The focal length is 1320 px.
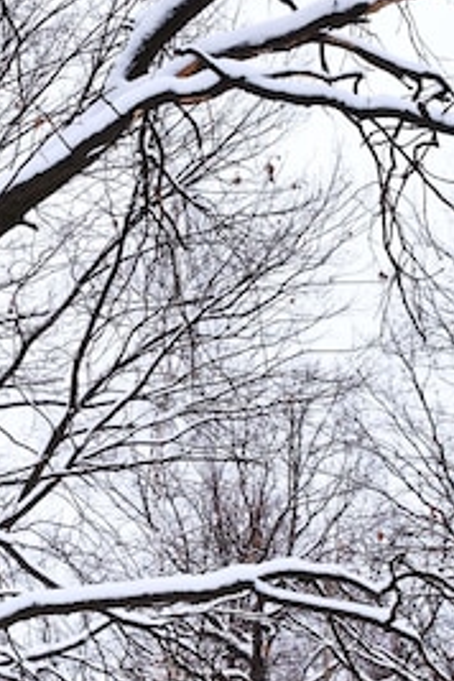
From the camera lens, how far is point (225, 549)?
11.9 meters

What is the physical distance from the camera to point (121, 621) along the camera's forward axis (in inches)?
171

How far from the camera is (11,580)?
6379mm

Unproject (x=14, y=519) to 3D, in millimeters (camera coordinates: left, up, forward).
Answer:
(769, -638, 4887)

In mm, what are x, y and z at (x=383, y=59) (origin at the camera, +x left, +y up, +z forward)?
(-414, 739, 3416)

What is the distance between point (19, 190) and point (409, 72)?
109 cm

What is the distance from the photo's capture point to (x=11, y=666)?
17.5 feet

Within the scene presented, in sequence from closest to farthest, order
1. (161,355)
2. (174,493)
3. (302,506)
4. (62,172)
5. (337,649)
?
1. (62,172)
2. (337,649)
3. (161,355)
4. (174,493)
5. (302,506)

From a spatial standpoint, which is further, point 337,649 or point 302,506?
point 302,506

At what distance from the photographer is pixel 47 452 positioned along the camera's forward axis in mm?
4858

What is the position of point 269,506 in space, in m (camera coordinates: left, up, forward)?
(-0.40, -1.53, 12.56)

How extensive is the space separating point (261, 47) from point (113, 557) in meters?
4.05

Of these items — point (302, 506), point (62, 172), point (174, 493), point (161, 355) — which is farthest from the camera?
point (302, 506)

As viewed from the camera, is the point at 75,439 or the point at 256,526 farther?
the point at 256,526

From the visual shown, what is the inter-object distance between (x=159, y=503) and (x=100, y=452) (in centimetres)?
550

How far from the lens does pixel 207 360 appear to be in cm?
634

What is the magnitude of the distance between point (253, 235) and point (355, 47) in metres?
3.04

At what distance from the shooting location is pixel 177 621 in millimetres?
4789

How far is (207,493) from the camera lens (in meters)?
12.3

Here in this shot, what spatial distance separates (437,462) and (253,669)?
12.3ft

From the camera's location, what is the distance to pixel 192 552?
1210 centimetres

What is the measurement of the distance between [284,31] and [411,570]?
4.88ft
